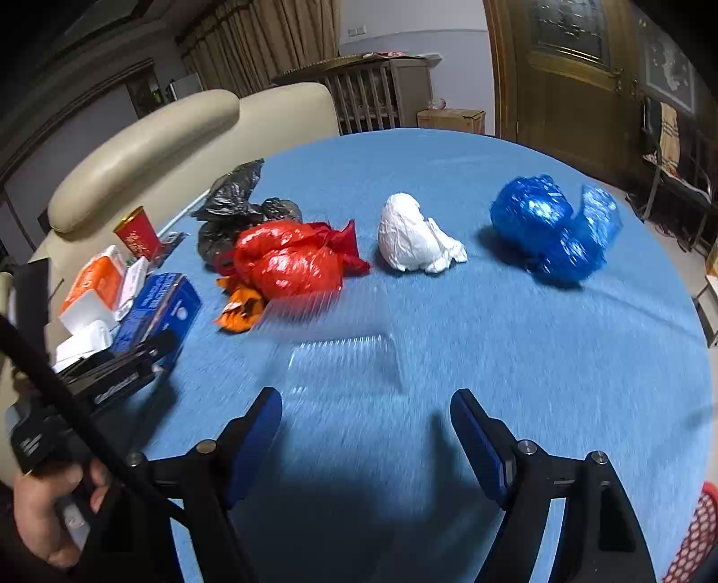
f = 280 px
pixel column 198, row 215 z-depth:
24.2 cm
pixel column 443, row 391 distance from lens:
14.9 cm
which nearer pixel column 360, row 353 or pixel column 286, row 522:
pixel column 286, row 522
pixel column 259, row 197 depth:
38.8 cm
